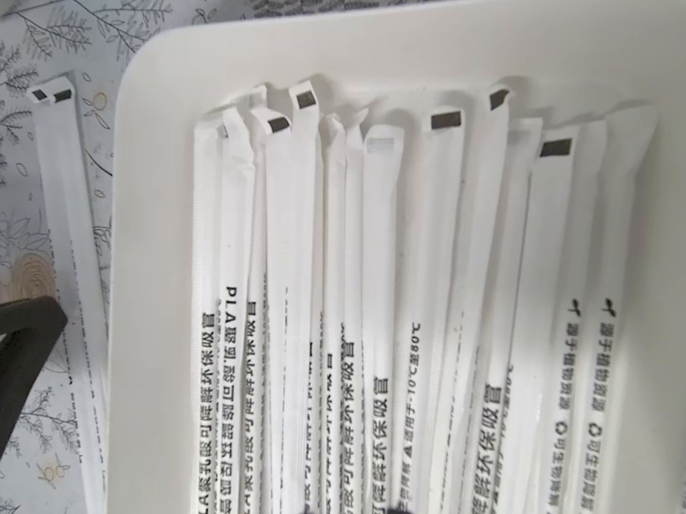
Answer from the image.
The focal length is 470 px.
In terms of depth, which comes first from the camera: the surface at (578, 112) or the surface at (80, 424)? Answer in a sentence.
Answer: Of the surface at (578, 112) and the surface at (80, 424), the camera is closer to the surface at (578, 112).
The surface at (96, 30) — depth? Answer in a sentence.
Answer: Judging by eye, the surface at (96, 30) is 0.233 m from the camera.
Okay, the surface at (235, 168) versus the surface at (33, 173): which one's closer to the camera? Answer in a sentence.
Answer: Of the two, the surface at (235, 168) and the surface at (33, 173), the one nearest the camera is the surface at (235, 168).
